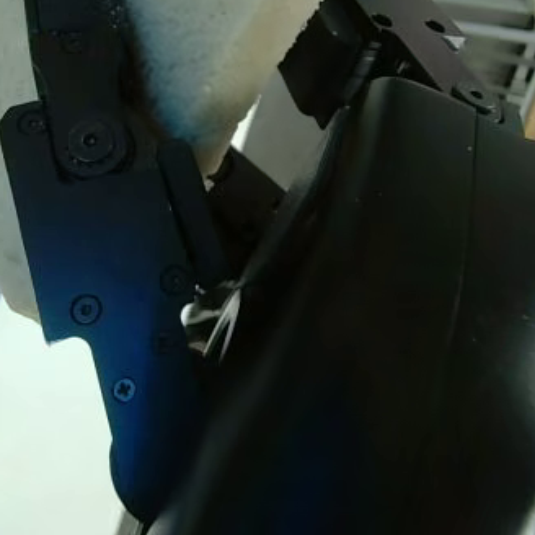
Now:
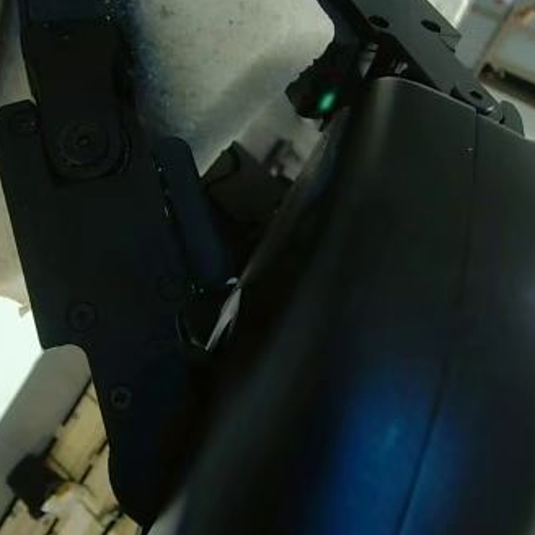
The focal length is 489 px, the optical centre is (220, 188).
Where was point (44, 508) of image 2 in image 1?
hidden
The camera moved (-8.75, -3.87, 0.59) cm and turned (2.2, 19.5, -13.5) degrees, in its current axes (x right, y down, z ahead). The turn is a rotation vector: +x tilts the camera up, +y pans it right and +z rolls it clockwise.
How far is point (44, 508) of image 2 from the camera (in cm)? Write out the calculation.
Same point in image 1: hidden, so can't triangulate
Estimated depth ≈ 272.5 cm
